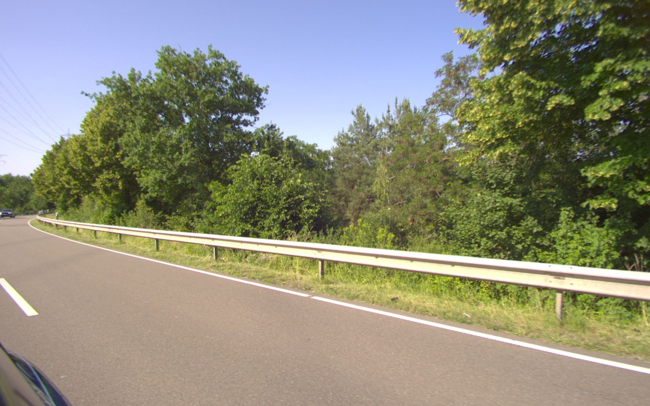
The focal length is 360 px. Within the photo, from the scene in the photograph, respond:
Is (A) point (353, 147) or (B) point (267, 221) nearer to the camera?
(B) point (267, 221)

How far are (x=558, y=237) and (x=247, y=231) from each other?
10014mm

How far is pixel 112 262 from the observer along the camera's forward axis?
1014 cm

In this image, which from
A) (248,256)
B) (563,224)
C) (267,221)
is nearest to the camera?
(563,224)

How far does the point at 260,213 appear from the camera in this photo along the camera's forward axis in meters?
13.5

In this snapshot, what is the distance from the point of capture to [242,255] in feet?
40.1

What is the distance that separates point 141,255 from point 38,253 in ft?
14.3

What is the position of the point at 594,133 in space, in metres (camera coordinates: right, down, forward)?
(5.66, -1.43, 7.54)

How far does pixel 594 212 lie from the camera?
7.30 meters

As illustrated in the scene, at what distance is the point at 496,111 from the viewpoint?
20.7 feet

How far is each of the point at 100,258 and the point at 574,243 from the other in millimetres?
12579

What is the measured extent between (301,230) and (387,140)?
16.2 metres

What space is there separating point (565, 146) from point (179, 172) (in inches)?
607

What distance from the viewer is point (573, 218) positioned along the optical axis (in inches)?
288

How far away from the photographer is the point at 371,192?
1098 inches

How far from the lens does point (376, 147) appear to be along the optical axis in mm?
29238

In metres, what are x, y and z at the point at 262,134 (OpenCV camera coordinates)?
(-3.20, -3.38, 18.11)

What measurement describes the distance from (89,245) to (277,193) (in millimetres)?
9240

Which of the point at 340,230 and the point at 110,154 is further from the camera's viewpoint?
the point at 110,154

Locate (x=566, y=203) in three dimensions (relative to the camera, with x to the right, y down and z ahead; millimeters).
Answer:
(5005, 5, 7444)

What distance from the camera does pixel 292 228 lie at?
42.6 ft

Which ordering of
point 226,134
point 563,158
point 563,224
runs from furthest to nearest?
point 226,134 → point 563,158 → point 563,224
